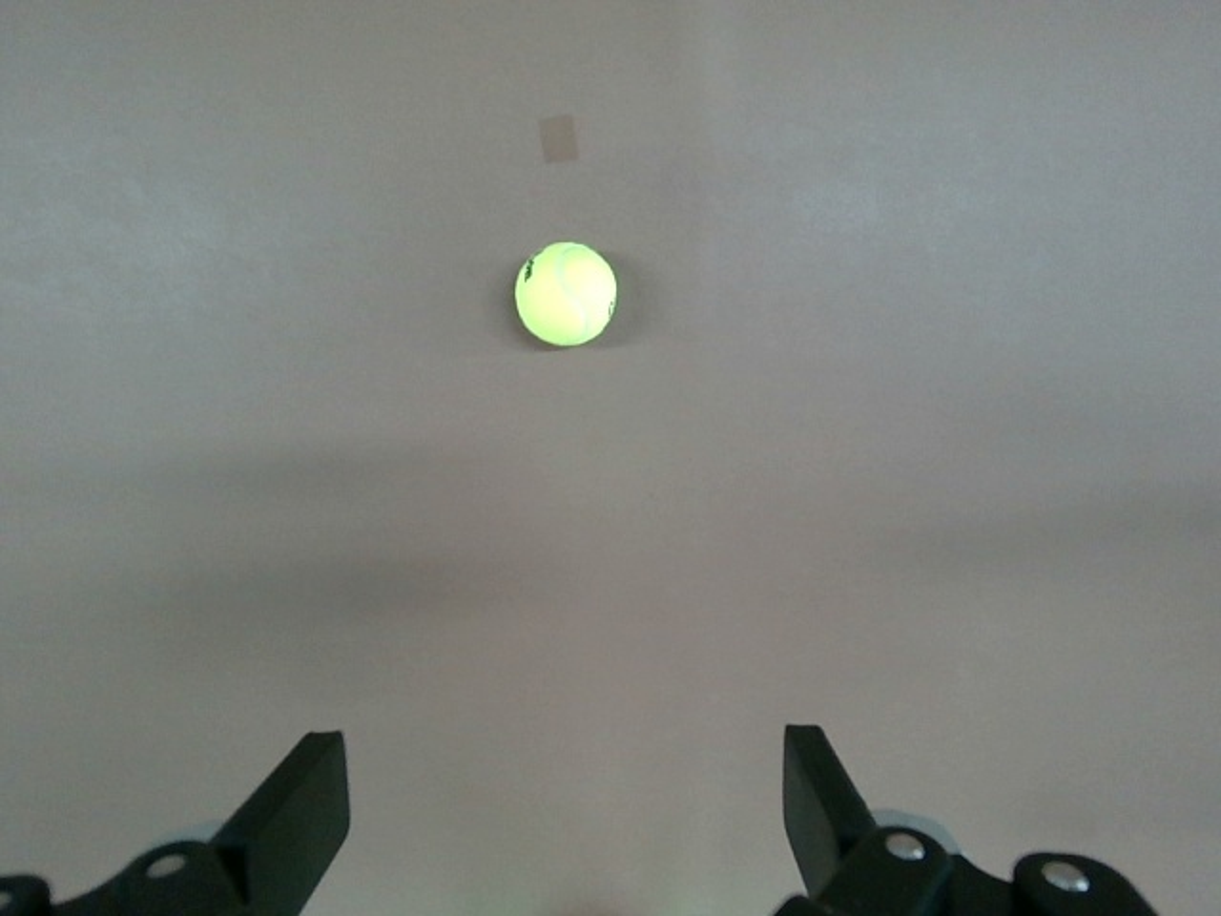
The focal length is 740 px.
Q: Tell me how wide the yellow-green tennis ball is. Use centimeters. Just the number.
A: 6.5
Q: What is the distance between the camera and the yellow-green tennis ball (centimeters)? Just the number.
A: 47.2
